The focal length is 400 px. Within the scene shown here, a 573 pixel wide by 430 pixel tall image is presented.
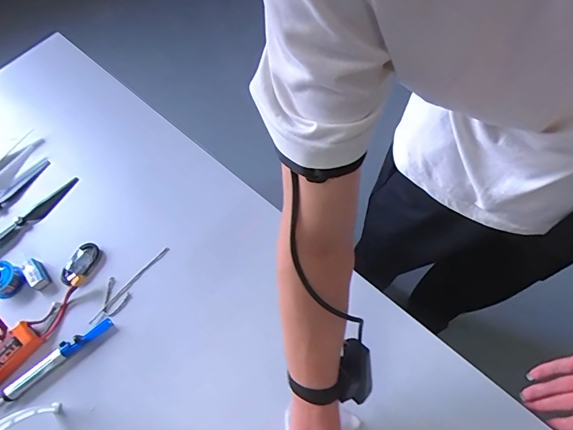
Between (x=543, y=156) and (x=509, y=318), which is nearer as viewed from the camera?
(x=543, y=156)

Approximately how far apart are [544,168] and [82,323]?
64.9cm

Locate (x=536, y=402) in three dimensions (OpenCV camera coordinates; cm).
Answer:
(32.8, 24.5, 51.0)

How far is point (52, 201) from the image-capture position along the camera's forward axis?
0.74 metres

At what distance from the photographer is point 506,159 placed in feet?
1.37

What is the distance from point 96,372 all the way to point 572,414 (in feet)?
2.09

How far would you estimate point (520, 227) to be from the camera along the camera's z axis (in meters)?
0.51

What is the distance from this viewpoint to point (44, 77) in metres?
1.02

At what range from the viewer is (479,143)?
1.394 feet

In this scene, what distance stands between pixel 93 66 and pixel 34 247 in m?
0.58

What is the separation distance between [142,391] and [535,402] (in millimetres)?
539

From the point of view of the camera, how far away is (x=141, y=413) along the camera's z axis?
1.856ft

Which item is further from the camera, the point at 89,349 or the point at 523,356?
the point at 523,356

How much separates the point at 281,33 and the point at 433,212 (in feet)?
1.37

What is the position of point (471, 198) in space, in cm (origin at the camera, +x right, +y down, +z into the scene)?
(24.2, -2.2, 51.1)

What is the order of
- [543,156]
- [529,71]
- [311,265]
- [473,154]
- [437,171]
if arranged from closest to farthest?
[529,71], [311,265], [543,156], [473,154], [437,171]

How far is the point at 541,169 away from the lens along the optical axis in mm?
405

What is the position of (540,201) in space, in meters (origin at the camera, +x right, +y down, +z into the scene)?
(0.297, -0.016, 0.455)

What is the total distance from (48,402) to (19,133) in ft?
2.69

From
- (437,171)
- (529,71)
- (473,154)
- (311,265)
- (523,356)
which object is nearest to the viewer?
(529,71)

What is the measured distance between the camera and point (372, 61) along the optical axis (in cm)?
22.6

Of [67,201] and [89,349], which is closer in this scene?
[89,349]

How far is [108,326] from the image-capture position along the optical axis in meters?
0.61
